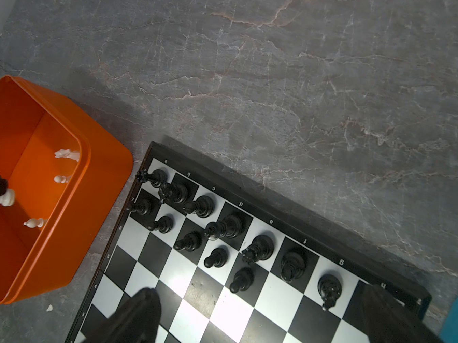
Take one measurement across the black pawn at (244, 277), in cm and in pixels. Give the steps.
Actual size ~ 2.5 cm
Endpoints: (232, 292), (251, 269)
Size in the image = sqrt((251 - 232)**2 + (292 - 269)**2) = 30 px
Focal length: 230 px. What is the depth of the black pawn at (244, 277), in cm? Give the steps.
Distance from the camera = focal length * actual size / size in the image = 230 * 2.5 / 30 = 19.2 cm
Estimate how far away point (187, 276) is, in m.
0.217
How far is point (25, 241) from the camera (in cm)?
30.8
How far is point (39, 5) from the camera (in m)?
0.374
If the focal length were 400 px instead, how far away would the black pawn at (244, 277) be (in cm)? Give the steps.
Distance from the camera = focal length * actual size / size in the image = 400 * 2.5 / 30 = 33.3 cm
